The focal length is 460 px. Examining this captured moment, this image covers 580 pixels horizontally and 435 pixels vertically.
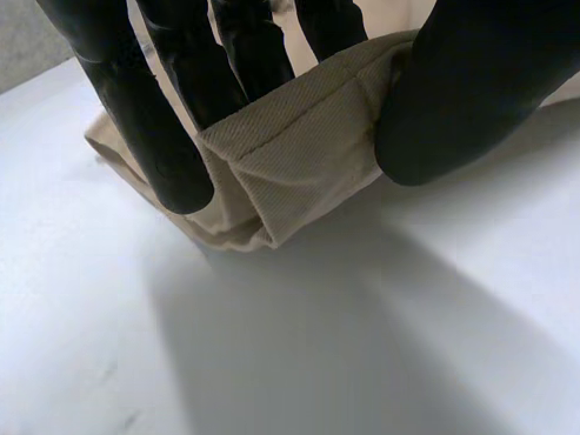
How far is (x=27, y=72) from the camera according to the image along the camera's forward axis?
0.603m

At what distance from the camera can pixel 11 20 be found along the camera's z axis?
0.571 m

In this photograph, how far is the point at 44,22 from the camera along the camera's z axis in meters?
0.586

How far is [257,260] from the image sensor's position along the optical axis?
6.95 inches

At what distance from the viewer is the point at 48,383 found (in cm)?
17.1

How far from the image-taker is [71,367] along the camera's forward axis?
172 millimetres

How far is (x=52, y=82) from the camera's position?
540mm
